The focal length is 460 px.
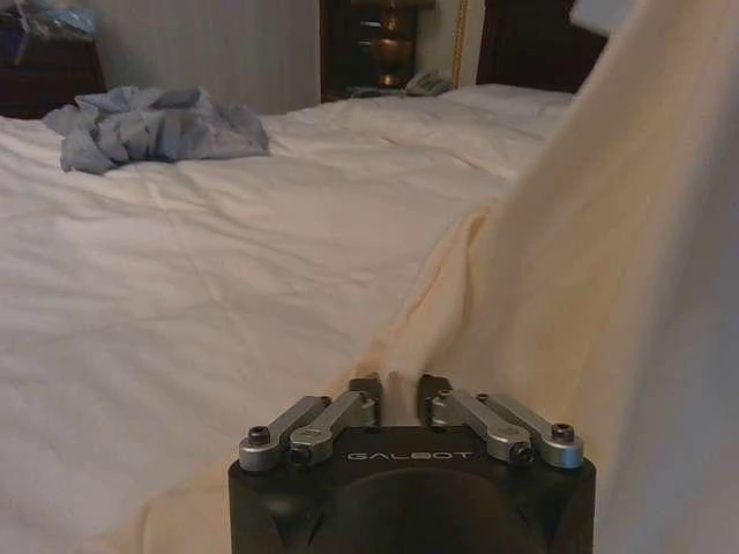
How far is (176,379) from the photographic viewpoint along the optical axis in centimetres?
34.3

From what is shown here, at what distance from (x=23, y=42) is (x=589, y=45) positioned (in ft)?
8.511

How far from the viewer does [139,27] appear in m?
2.837

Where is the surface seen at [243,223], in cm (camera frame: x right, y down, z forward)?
(-17.6, -8.2, 62.4)

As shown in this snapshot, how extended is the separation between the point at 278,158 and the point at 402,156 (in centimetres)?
26.6

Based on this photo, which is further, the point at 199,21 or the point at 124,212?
the point at 199,21

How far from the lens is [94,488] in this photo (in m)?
0.258

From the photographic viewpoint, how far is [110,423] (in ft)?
0.985

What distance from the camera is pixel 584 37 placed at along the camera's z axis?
68.31 inches

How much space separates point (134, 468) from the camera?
27.2 cm

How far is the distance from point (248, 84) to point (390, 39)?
4.582ft

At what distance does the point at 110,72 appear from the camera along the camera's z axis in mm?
2840

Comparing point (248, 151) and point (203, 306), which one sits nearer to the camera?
point (203, 306)

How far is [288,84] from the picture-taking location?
3488 millimetres

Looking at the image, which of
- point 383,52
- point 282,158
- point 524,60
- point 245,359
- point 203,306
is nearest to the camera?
point 245,359

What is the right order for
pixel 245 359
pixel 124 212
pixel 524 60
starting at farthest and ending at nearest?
pixel 524 60
pixel 124 212
pixel 245 359

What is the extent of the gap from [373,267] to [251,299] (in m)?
0.150

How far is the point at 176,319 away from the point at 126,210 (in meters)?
0.287

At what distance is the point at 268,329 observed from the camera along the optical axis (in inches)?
16.13

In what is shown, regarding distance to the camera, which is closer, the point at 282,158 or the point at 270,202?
the point at 270,202

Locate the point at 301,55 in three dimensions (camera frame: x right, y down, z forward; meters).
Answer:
(-0.533, -1.736, 3.458)

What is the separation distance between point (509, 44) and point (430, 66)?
619 mm

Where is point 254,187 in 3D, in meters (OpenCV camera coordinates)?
(-0.193, -0.158, 0.751)
